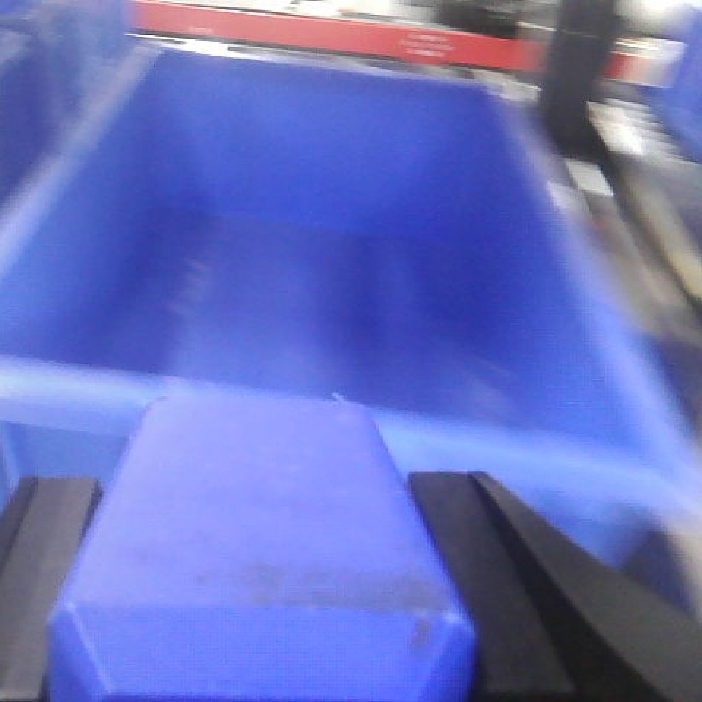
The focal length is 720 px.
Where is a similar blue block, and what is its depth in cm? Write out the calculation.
Pixel: (261, 541)
Endpoints: (82, 548), (433, 548)
Span in pixels = 433 - 82 = 351 px
Physical span ~ 3.8 cm
Depth = focal length * physical span / span in pixels = 720 * 3.8 / 351 = 7.8 cm
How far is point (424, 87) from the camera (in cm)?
67.6
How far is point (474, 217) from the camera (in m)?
0.680
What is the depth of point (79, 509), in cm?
9.7
